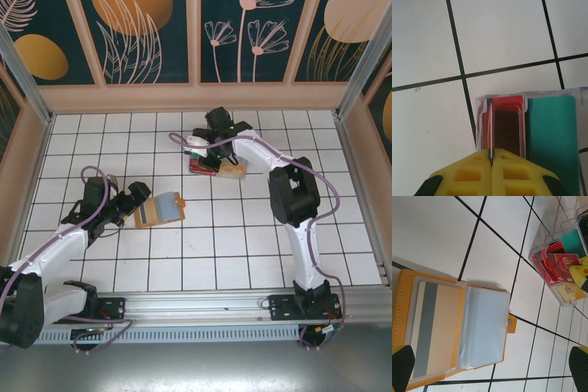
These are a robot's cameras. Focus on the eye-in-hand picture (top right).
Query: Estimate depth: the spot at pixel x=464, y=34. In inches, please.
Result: Somewhere near 6.2 in.
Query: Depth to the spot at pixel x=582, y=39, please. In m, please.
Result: I'd say 0.177 m.
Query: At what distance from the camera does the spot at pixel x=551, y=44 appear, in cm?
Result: Maybe 17.1 cm.
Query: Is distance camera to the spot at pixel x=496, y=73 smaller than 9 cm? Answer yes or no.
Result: no
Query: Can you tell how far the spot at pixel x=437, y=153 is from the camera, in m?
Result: I'd estimate 0.148 m.
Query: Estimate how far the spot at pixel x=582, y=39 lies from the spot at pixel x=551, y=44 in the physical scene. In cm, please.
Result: My estimate is 3.9 cm.
